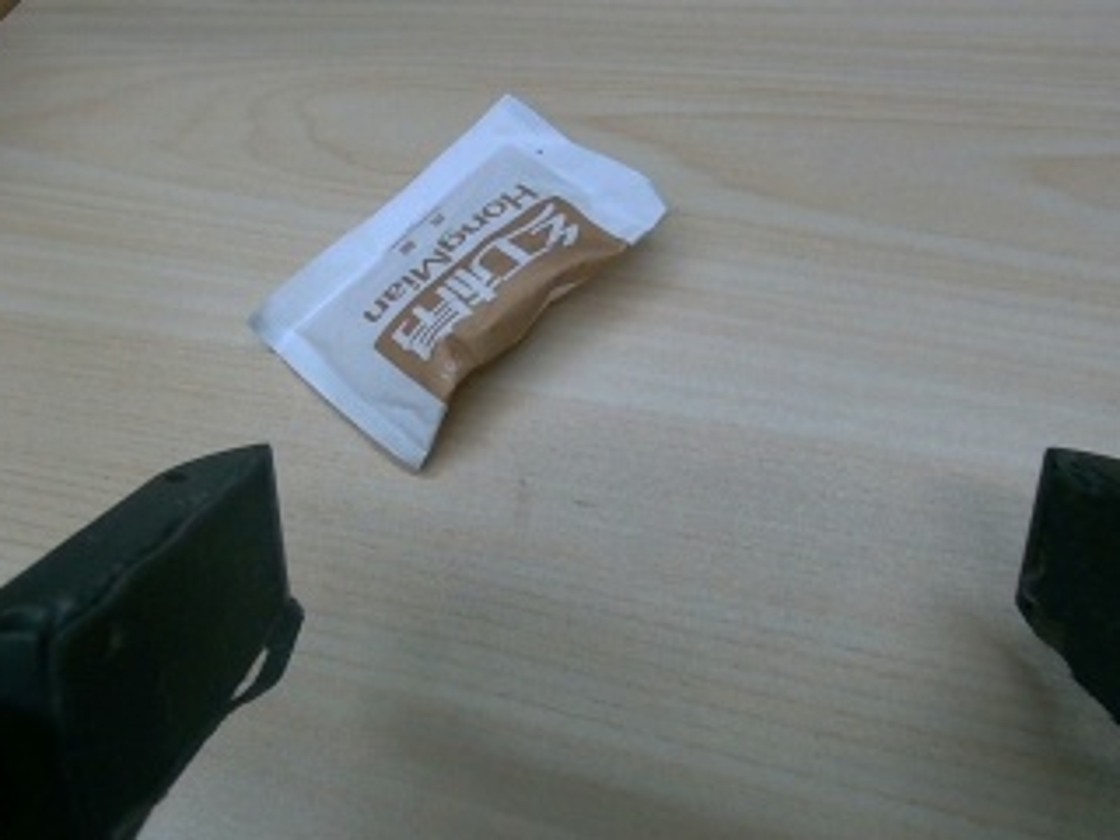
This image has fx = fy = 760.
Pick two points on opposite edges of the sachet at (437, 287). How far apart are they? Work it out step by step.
True size ≈ 6.6 cm
Opposite edges: (328, 400), (577, 144)
Size in the image = √((577 − 328)² + (400 − 144)²) = 357 px
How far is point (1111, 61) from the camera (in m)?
0.154
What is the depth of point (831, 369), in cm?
12.5
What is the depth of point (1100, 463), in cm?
7.7
